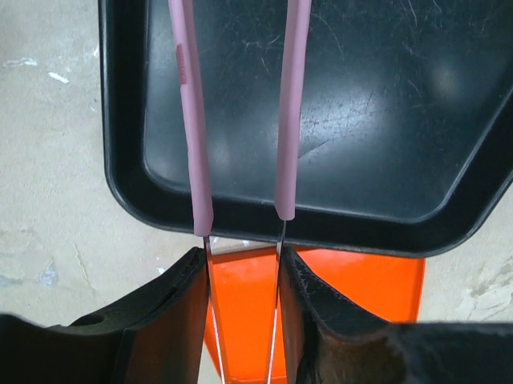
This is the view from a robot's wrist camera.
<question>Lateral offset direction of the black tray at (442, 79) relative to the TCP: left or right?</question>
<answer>right</answer>
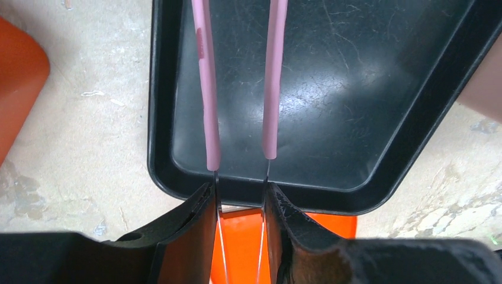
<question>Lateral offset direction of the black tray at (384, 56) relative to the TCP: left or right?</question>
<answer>right</answer>
